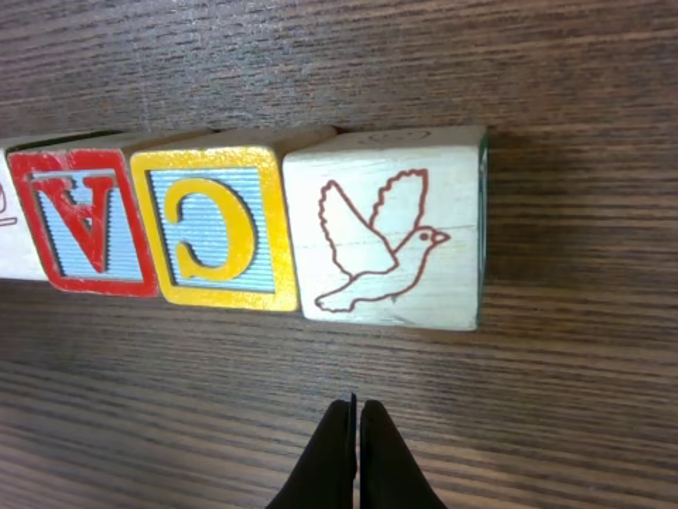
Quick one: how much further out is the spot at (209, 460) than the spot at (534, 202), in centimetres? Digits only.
6.1
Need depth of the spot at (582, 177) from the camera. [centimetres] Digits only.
8.4
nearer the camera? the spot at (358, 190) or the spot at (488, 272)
spot at (358, 190)
